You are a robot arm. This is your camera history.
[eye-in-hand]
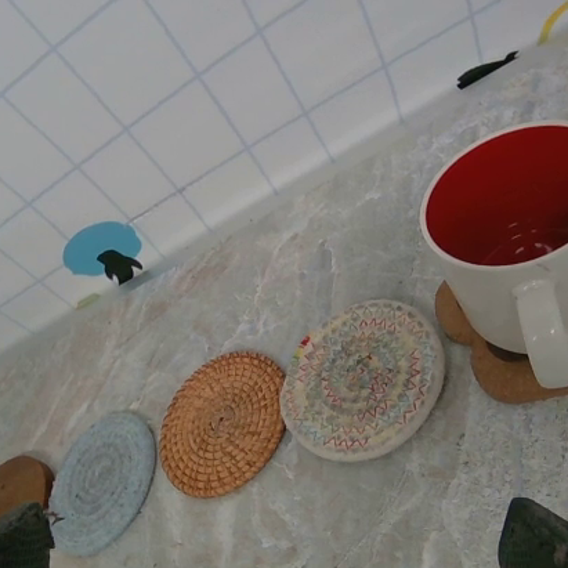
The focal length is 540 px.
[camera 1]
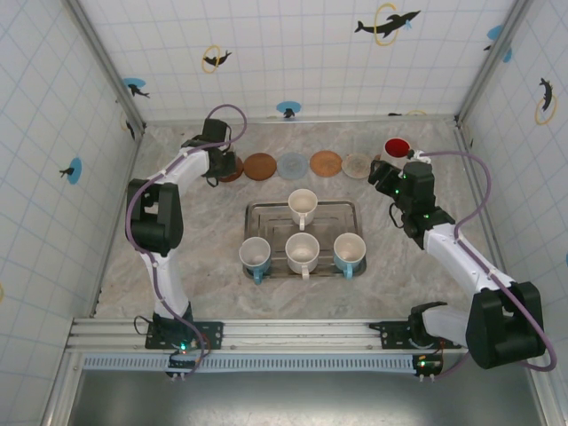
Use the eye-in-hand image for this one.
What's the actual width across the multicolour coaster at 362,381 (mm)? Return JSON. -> {"value_mm": 105}
